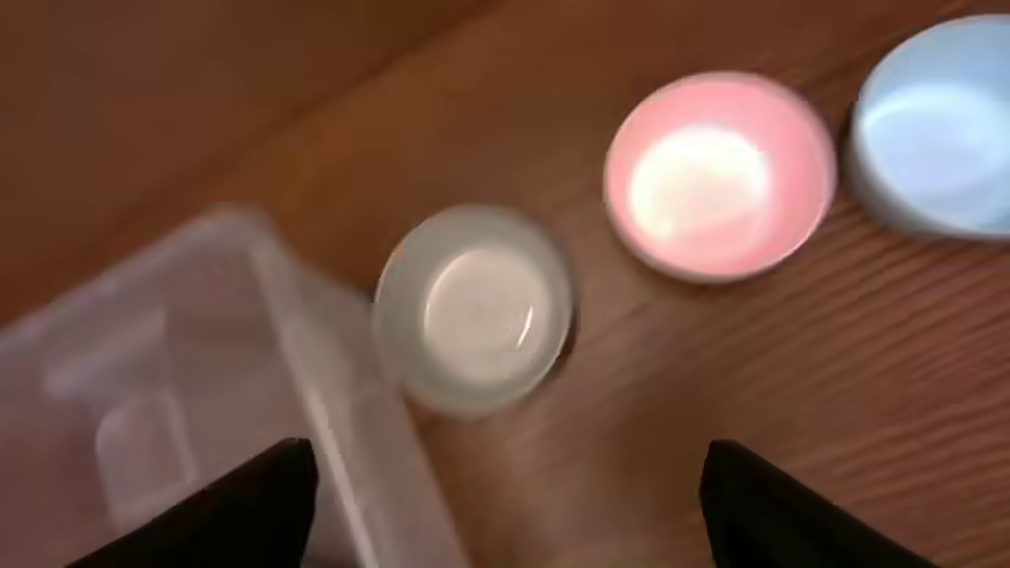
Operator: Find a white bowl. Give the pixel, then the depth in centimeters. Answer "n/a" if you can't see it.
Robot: 472,308, 34.9 cm
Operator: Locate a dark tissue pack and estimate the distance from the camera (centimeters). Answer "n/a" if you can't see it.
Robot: n/a
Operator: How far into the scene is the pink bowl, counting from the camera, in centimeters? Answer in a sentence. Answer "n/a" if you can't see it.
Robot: The distance from the camera to the pink bowl comes out to 32.0 cm.
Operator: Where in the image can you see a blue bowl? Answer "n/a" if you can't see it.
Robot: 939,134
